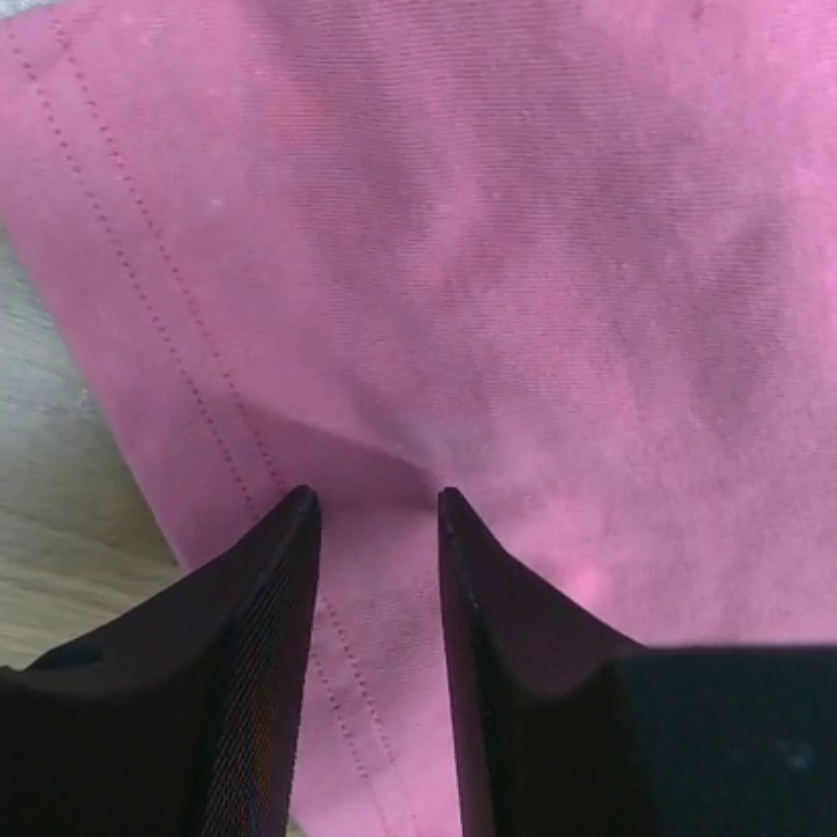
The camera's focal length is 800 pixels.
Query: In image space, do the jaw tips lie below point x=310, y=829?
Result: no
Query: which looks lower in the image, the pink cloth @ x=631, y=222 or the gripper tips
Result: the gripper tips
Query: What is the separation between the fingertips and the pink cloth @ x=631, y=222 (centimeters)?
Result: around 7.2 cm
